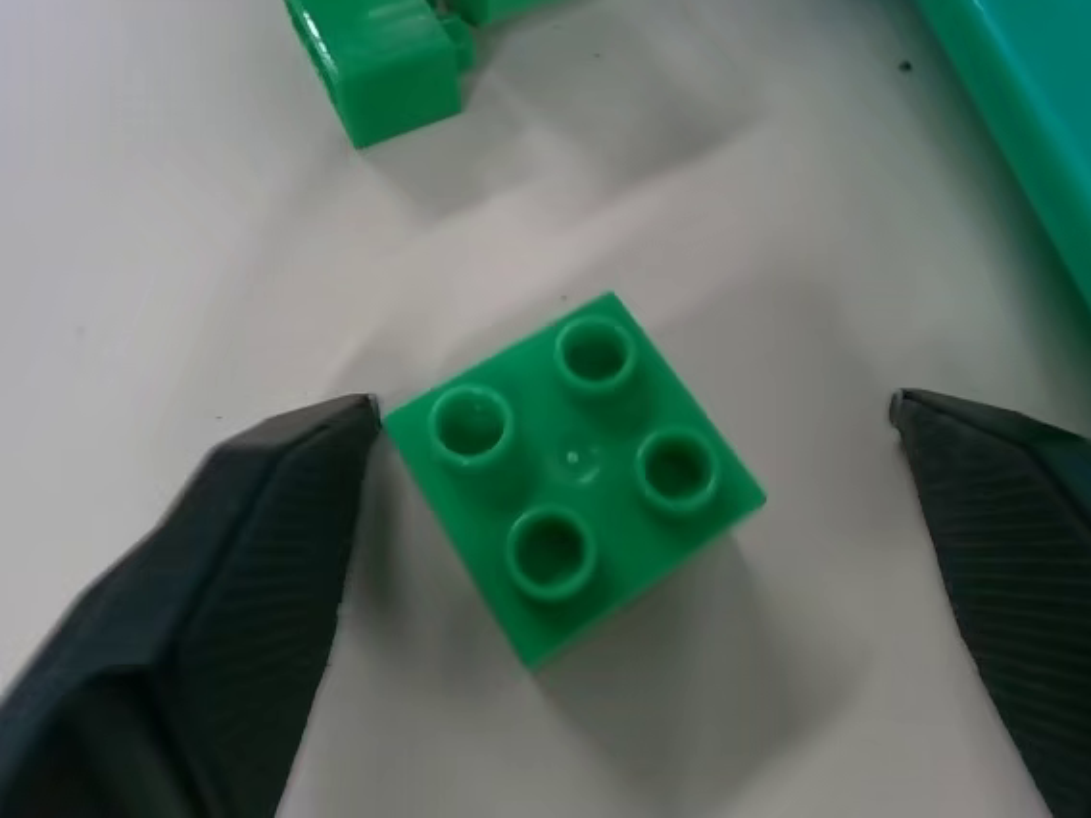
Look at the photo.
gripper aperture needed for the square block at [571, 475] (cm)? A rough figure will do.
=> That'd be about 3 cm.
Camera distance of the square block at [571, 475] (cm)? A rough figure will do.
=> The depth is 8 cm.
